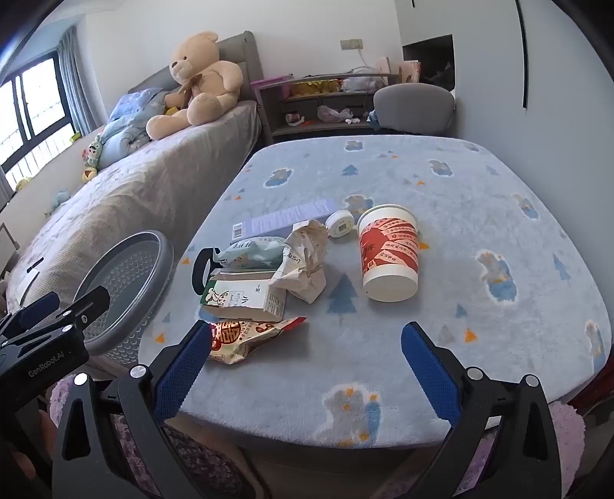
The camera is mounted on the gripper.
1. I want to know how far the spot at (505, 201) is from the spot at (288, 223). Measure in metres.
about 0.400 metres
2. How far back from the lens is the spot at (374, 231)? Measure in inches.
about 8.9 inches
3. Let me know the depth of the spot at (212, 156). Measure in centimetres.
about 101.2 centimetres
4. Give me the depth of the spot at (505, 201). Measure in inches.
about 12.4 inches
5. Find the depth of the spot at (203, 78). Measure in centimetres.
about 117.3 centimetres
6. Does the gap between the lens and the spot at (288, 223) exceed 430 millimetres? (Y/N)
N
